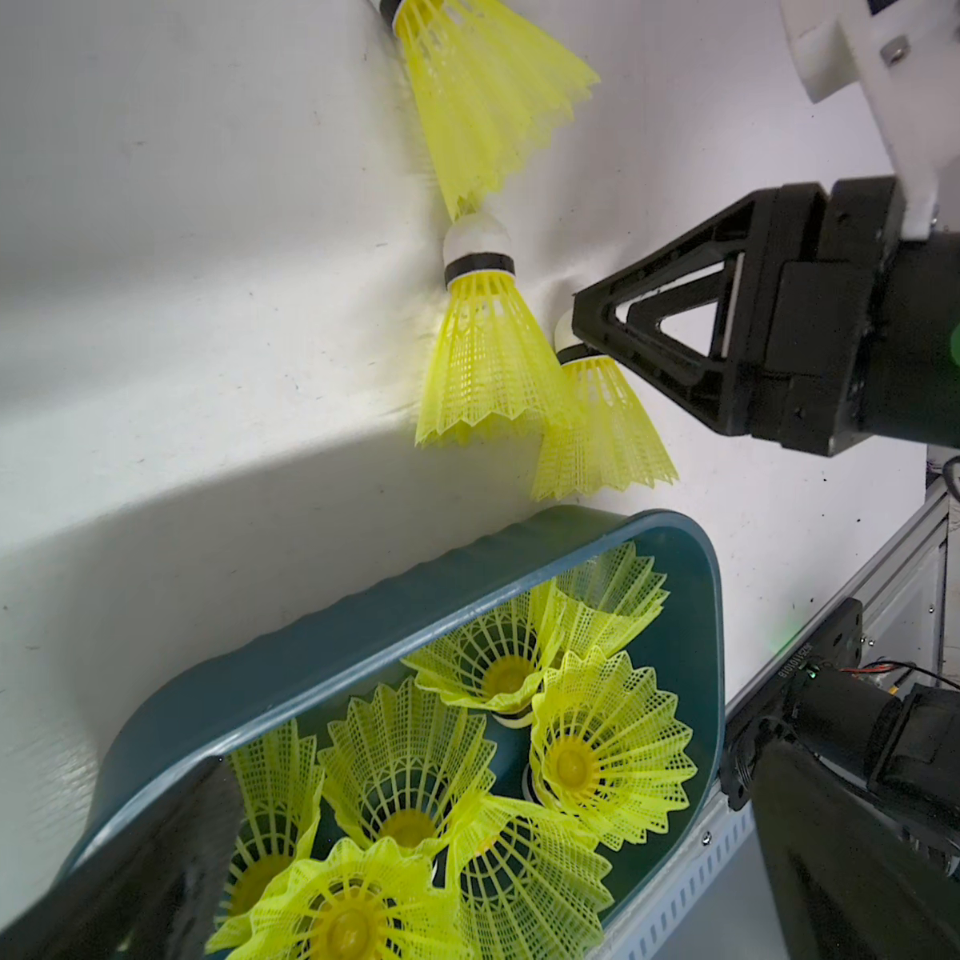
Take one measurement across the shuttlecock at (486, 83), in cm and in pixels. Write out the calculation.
True span ≈ 5.2 cm
Edge pixels: (417, 108), (572, 54)
Span in the image = √((572 − 417)² + (108 − 54)²) = 164 px
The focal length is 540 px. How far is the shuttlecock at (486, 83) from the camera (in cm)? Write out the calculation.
Depth = focal length × true span ÷ span in the image = 540 × 5.2 ÷ 164 = 17.1 cm
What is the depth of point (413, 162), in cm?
19.2
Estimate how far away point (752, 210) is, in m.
0.16
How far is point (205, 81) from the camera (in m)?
0.15
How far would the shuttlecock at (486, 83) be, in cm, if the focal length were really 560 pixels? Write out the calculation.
Depth = focal length × true span ÷ span in the image = 560 × 5.2 ÷ 164 = 17.8 cm
